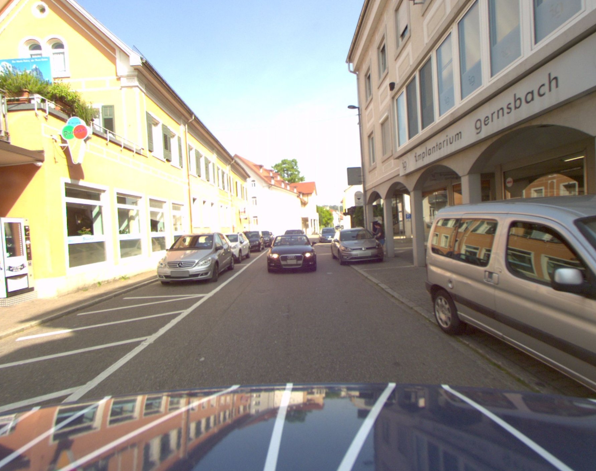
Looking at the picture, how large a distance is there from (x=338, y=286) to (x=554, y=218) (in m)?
6.12

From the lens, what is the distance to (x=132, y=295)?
8709 millimetres

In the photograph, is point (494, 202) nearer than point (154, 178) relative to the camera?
Yes

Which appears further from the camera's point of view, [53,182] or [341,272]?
[341,272]

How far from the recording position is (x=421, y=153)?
9.04 m

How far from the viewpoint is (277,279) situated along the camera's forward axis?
1017cm

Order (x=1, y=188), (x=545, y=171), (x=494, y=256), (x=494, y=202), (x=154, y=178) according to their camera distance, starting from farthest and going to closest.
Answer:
(x=154, y=178)
(x=494, y=202)
(x=545, y=171)
(x=1, y=188)
(x=494, y=256)

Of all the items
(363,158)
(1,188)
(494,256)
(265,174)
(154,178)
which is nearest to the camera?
(494,256)

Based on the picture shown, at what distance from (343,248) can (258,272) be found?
3565 mm

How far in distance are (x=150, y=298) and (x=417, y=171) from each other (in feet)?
28.0

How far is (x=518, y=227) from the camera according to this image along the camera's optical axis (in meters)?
2.95

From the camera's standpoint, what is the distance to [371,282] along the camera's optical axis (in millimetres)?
8985

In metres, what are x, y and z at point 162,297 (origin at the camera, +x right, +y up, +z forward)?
(-3.67, -1.68, 8.10)

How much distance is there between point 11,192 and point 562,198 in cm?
1603

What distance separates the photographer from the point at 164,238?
14280mm

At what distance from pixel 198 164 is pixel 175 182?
13.9 feet

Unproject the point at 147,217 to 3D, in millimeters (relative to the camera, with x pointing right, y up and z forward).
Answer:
(-6343, 752, 12496)

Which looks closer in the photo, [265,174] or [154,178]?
[154,178]

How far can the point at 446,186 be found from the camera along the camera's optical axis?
14.3 meters

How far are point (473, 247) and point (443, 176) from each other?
8.67 meters

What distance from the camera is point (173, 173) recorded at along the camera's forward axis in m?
15.4

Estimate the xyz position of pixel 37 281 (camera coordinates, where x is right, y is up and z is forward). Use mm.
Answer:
(-6544, -1149, 7412)

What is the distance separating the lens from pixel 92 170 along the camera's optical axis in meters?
9.18
